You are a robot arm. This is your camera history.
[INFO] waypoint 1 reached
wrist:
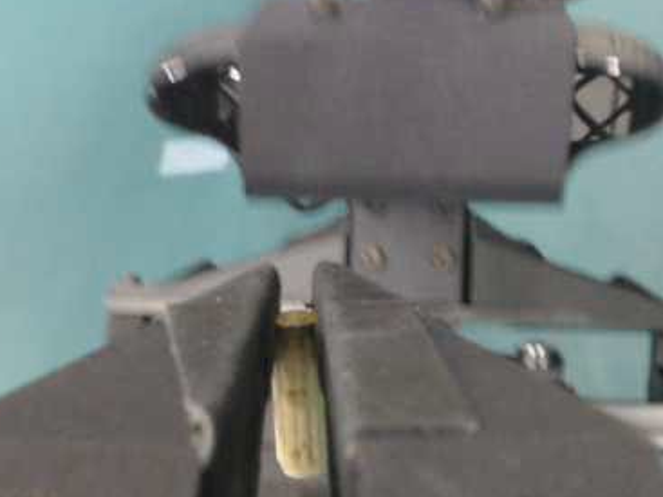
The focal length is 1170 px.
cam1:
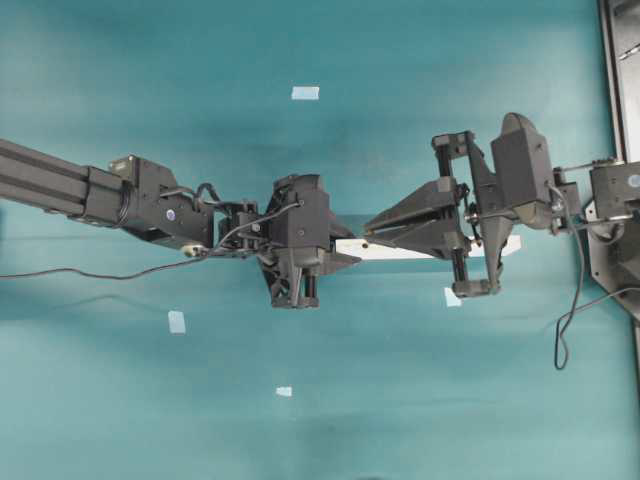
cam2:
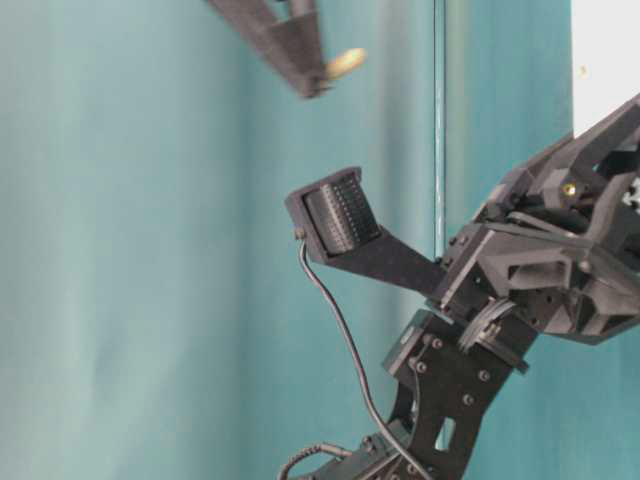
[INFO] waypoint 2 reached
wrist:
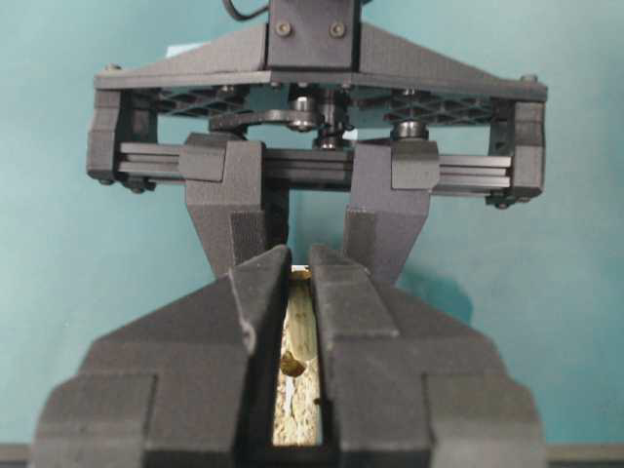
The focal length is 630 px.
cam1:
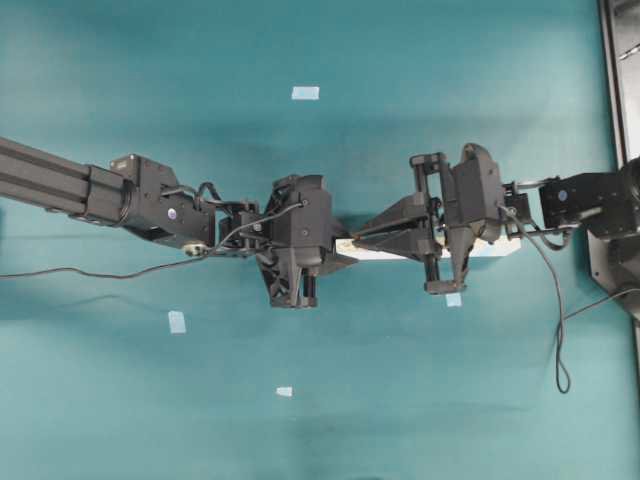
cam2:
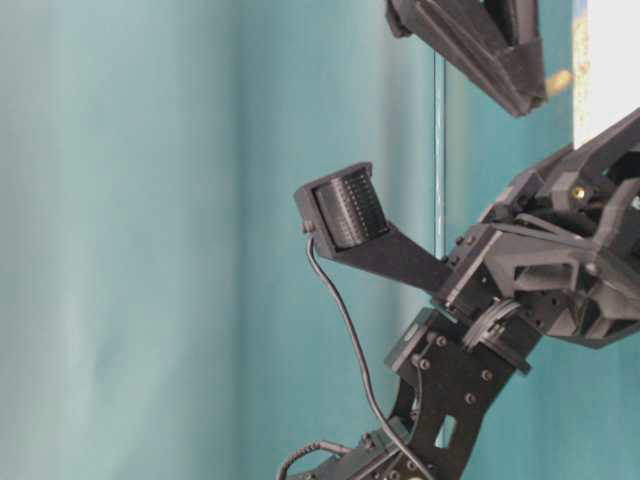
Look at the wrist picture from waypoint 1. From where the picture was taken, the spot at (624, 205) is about 42.0 cm away.
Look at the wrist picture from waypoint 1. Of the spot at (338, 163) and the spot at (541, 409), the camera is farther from the spot at (338, 163).
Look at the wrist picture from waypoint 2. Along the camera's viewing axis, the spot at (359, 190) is 19.7 cm out.
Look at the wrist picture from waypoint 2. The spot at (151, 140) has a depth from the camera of 23.1 cm.
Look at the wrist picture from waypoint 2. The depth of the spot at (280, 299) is 13.2 cm.
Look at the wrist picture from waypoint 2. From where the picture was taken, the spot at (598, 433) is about 21.8 cm away.
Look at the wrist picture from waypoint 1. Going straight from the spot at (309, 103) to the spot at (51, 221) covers 23.1 cm.
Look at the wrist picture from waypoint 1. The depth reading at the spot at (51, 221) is 43.3 cm.
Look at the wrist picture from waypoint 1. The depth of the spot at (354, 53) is 22.2 cm.
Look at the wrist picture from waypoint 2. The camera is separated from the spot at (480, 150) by 30.9 cm.
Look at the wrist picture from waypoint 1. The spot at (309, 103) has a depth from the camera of 22.5 cm.
